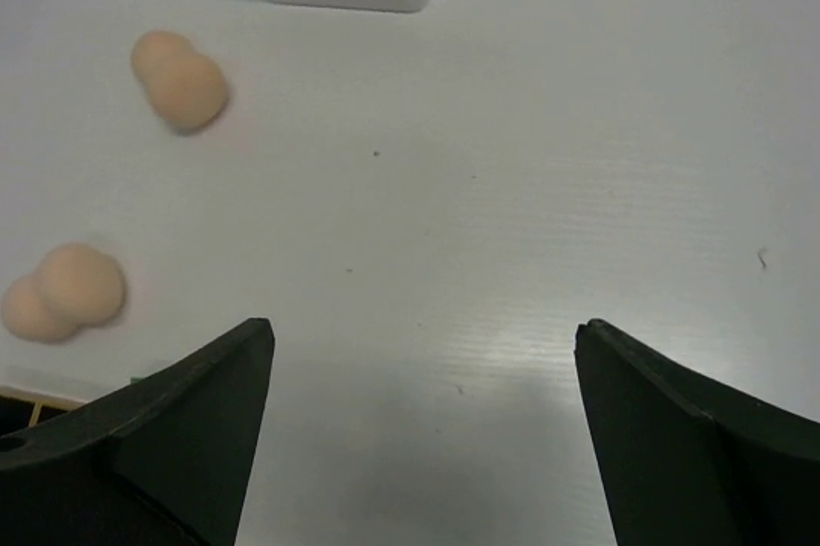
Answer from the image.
1. To find the sponges at [66, 288] in a copy of this photo flipped top-to-bottom, should you look on the left or right?
A) left
B) right
A
2. Suppose the picture is rotated 180 degrees. Which side of the gripper would the sponges at [66, 288] then be on, right or left?
A) right
B) left
A
